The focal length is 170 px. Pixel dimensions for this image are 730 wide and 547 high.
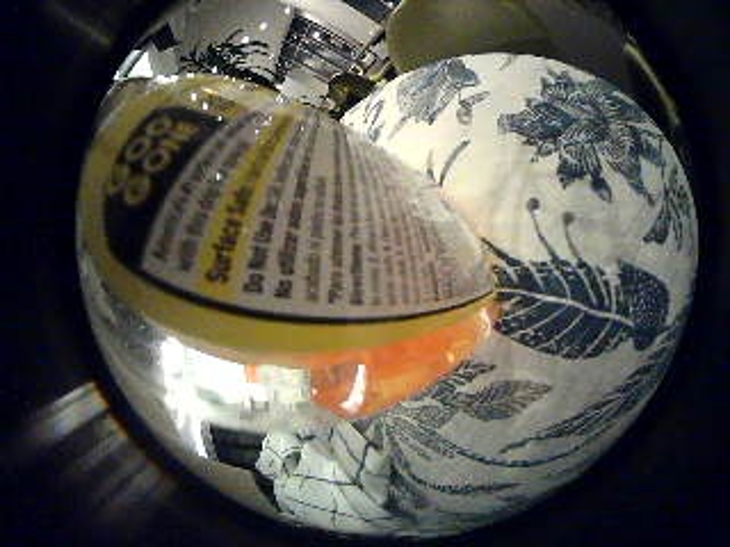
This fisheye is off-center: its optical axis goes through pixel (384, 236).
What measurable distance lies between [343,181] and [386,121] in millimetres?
169

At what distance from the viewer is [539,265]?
0.046 m

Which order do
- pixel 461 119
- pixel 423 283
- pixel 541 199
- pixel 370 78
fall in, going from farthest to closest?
pixel 370 78, pixel 461 119, pixel 541 199, pixel 423 283

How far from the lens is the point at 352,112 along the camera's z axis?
28.1cm

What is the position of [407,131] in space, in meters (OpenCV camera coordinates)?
(0.014, -0.080, 0.127)

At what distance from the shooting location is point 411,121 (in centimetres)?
12.5

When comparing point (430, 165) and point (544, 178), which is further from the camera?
point (430, 165)

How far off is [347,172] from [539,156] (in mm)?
75

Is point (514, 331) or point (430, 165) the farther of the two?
point (430, 165)

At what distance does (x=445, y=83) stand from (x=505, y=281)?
146 millimetres

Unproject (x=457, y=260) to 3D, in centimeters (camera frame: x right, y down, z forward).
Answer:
(1.6, 0.7, 3.8)

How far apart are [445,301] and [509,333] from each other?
0.143ft

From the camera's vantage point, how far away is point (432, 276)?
2.8 cm

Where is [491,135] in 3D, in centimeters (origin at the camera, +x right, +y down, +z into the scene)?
(5.1, -4.7, 7.1)

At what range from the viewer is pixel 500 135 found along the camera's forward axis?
0.067 meters

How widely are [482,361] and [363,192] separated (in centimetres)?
7.1

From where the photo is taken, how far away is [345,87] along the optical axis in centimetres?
165.8

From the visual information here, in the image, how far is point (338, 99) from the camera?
1997 mm

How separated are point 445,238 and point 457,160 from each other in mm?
63

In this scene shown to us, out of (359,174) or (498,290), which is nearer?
(359,174)

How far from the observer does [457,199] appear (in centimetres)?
7.9

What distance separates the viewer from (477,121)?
0.258ft

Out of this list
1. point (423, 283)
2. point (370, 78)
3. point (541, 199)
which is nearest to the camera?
point (423, 283)
